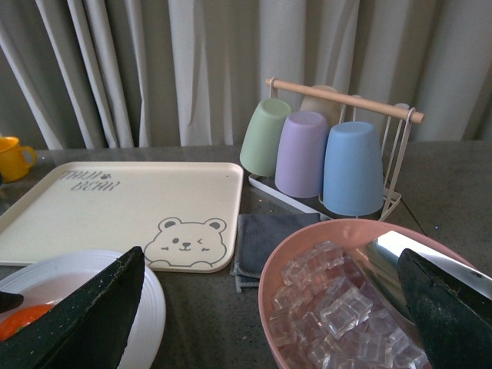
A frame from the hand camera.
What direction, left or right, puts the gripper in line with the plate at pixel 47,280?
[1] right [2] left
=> [2] left
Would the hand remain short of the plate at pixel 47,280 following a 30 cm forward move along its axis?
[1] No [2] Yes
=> [1] No
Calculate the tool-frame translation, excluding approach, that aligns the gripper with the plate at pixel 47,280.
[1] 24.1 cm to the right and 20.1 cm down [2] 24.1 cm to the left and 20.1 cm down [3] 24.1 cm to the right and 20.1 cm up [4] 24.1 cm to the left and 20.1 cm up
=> [2] 24.1 cm to the left and 20.1 cm down
